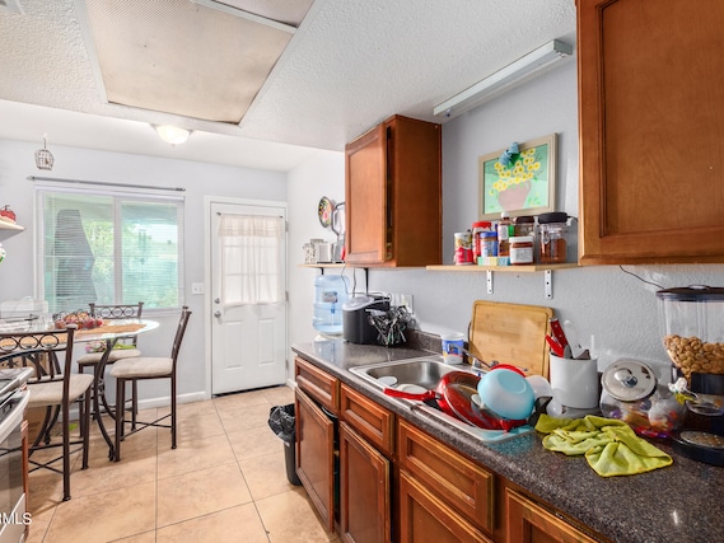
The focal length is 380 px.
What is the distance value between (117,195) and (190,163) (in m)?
0.74

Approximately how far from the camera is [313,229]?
12.1ft

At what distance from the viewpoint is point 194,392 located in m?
3.83

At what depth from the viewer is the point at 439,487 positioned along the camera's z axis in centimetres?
116

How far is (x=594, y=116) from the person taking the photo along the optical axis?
1.05 m

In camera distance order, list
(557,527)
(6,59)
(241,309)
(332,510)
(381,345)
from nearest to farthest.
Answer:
(557,527)
(6,59)
(332,510)
(381,345)
(241,309)

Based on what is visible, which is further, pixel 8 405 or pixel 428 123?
pixel 428 123

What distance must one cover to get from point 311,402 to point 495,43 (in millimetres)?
1807

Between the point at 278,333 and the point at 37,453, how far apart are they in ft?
7.23

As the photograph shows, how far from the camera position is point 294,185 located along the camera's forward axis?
4.11 metres

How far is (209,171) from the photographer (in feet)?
12.7

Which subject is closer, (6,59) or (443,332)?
(6,59)

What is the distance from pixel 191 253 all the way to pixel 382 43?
3.12 m

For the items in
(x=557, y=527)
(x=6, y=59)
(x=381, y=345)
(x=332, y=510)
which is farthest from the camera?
(x=381, y=345)

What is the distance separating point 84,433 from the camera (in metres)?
2.48

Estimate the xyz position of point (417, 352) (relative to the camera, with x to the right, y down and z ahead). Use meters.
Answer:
(0.31, 0.45, 2.12)

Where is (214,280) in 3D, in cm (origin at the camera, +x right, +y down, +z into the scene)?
(-154, 9, 389)

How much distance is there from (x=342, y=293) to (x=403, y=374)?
1392mm

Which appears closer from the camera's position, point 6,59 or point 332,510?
point 6,59

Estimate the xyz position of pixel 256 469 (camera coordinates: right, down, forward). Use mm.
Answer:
(-719, 1348, 2548)

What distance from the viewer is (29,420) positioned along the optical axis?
8.89 feet

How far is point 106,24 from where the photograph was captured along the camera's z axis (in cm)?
126

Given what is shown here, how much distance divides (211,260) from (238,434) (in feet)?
5.73
